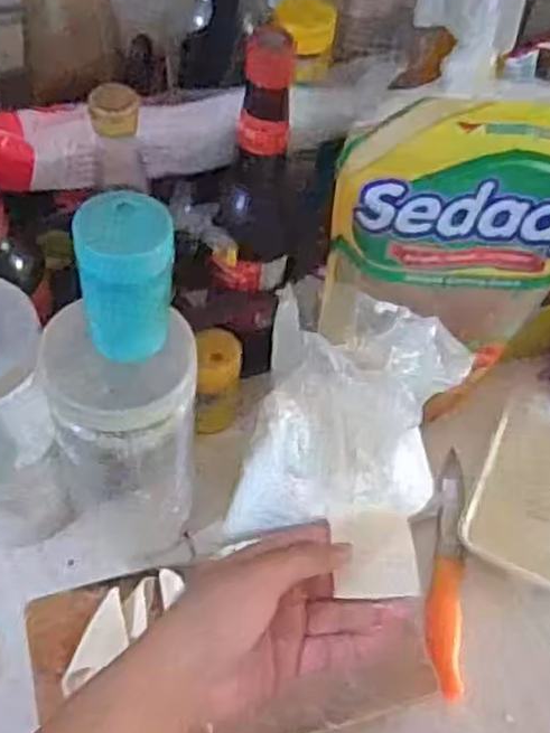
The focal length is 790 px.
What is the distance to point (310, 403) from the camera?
0.55m

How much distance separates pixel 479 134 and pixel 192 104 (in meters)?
0.19

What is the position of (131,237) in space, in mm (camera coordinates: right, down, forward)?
(-71, -64, 395)

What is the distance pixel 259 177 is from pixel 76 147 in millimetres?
139

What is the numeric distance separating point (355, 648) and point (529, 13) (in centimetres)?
65.4

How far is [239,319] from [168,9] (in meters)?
0.23

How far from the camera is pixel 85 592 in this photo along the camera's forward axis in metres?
0.53

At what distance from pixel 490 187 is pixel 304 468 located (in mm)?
228

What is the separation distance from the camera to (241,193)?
585mm

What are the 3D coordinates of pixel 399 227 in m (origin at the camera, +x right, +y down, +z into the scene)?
(0.084, -0.094, 0.541)

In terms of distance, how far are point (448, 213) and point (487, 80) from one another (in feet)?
0.40

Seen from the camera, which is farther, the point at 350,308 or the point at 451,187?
the point at 350,308

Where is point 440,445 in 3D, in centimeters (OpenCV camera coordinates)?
(14.3, 6.9, 68.8)

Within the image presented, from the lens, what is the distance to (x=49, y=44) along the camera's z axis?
1.734 ft

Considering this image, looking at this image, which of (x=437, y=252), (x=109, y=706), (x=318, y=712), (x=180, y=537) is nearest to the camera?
(x=109, y=706)

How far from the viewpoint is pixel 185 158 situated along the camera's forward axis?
1.827 ft

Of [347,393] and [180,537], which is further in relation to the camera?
[180,537]

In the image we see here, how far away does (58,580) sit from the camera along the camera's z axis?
59.1cm

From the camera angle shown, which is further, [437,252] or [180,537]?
[180,537]

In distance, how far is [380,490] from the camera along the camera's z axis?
1.826 feet

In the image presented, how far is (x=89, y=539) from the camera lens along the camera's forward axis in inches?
23.45

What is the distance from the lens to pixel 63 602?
1.705 feet

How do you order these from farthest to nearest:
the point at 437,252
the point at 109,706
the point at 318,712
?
the point at 437,252 → the point at 318,712 → the point at 109,706
